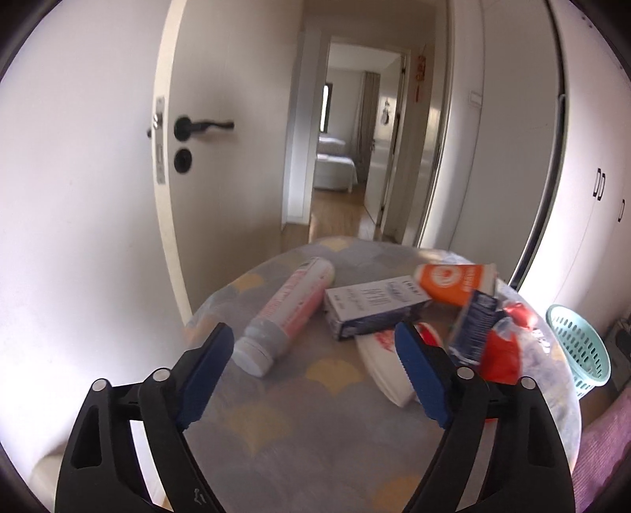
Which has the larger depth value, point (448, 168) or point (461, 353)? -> point (448, 168)
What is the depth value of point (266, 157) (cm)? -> about 85.2 centimetres
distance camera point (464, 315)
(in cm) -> about 21.3 centimetres
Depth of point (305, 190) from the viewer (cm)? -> about 240.2 centimetres
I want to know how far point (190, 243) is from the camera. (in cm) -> about 49.2 centimetres
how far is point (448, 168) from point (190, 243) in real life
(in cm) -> about 114.2 centimetres
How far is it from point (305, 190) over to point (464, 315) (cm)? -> about 233.8 centimetres
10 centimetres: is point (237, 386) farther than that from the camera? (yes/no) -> yes
